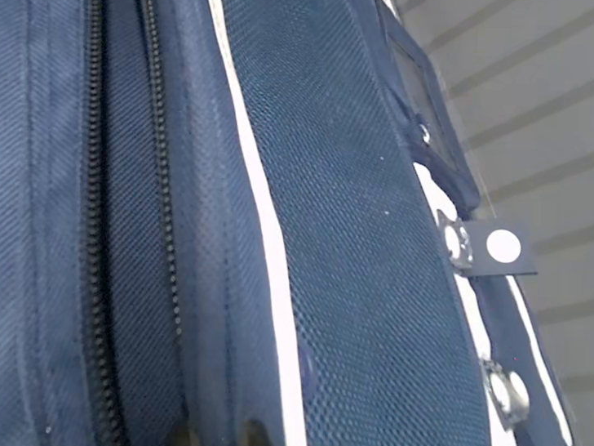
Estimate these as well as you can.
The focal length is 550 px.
Input: Which one is deeper in the image, pixel 334,211 or pixel 538,16?
[1] pixel 334,211 [2] pixel 538,16
Output: [2] pixel 538,16
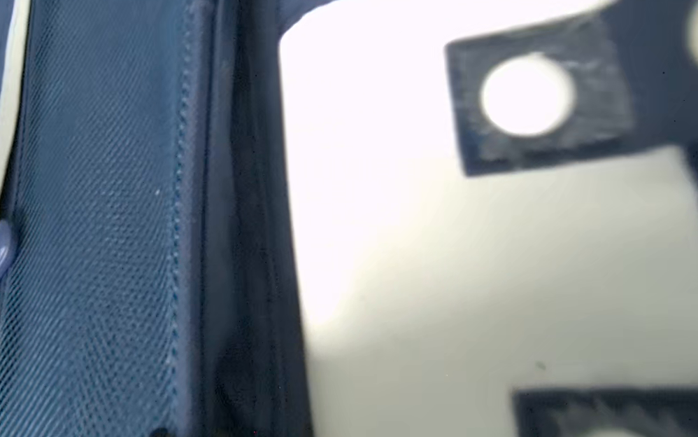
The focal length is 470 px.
Input: Which one is deeper in the image, pixel 322,128 or pixel 13,82?
[1] pixel 322,128 [2] pixel 13,82
Output: [2] pixel 13,82
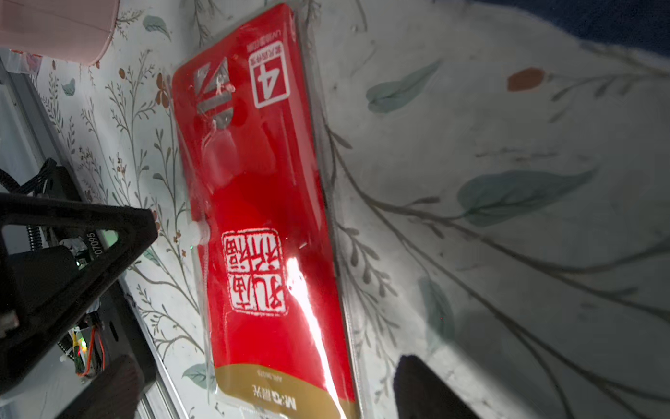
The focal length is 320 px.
Input: Which one is deeper in the image, pixel 546,43 or pixel 368,118?
[1] pixel 368,118 [2] pixel 546,43
Output: [1] pixel 368,118
